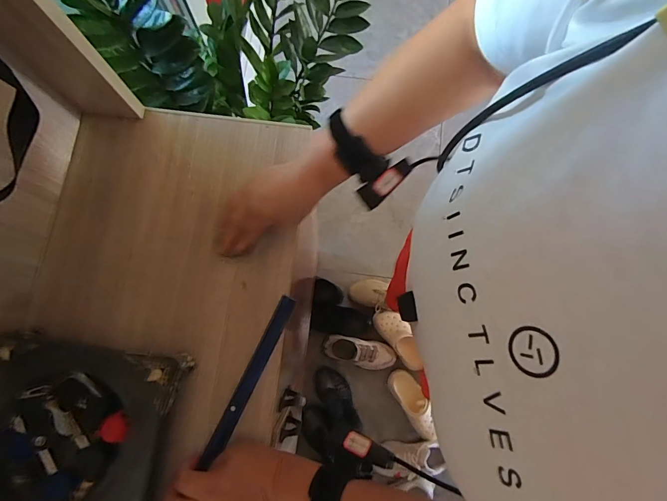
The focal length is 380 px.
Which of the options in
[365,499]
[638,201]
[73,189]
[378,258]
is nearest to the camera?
[638,201]

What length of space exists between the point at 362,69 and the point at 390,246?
0.750m

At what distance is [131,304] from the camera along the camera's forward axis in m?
0.485

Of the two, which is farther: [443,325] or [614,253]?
[443,325]

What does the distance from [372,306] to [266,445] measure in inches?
35.43

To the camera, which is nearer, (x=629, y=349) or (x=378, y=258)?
(x=629, y=349)

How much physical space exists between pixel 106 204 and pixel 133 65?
0.234 m

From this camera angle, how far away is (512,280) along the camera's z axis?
0.602 ft

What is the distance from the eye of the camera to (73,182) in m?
0.522

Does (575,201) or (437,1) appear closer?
(575,201)

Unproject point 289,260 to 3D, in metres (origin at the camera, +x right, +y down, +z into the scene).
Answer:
(-0.057, 0.013, 0.486)

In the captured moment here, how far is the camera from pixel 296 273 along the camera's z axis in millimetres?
1348

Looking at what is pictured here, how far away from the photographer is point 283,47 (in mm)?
754

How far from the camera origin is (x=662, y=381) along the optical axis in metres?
0.136

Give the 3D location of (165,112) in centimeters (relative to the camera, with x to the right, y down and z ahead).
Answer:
(-23.4, -19.2, 52.6)

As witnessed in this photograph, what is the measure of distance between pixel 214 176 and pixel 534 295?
431mm

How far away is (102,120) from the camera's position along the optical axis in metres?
0.526

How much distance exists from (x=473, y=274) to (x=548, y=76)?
0.331 feet

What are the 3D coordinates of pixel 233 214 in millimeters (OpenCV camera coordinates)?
(-118, -42, 443)

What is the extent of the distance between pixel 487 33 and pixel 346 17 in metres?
0.481

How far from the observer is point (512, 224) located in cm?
18.1

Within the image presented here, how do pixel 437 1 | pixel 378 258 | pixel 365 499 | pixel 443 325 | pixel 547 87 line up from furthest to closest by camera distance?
pixel 437 1
pixel 378 258
pixel 365 499
pixel 443 325
pixel 547 87

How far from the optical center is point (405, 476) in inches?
46.52
